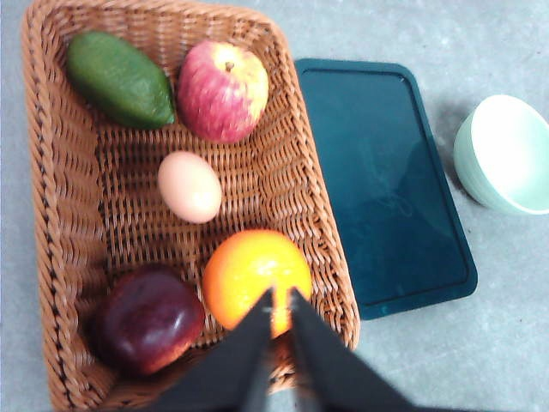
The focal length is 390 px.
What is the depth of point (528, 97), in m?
0.555
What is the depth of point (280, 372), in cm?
25.3
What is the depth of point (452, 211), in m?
0.429
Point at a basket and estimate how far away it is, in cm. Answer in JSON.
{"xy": [105, 222], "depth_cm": 29.4}
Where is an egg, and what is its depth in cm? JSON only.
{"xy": [190, 184], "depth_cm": 28.3}
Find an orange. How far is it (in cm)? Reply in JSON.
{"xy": [254, 261], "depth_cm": 26.4}
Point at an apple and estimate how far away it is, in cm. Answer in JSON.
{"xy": [224, 81], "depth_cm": 28.4}
